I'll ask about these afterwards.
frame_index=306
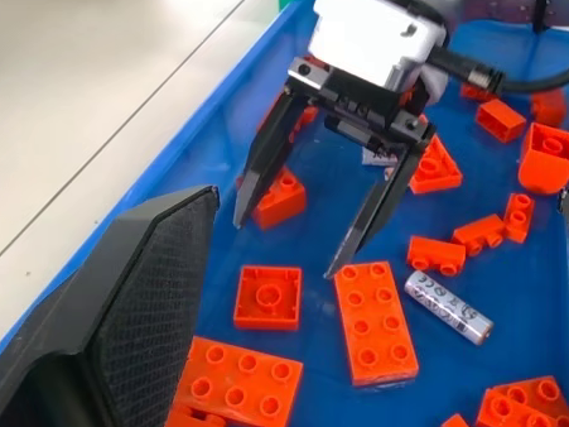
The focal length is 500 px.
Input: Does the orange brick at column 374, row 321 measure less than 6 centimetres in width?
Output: Yes
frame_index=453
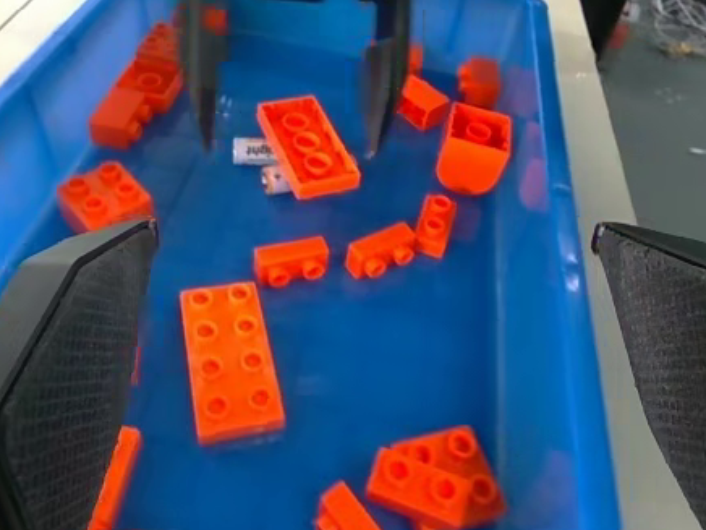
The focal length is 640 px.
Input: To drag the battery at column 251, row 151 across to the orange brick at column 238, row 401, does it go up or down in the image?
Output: down
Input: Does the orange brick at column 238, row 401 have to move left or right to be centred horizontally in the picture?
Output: right
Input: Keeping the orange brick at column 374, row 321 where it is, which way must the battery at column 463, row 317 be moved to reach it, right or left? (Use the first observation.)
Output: left
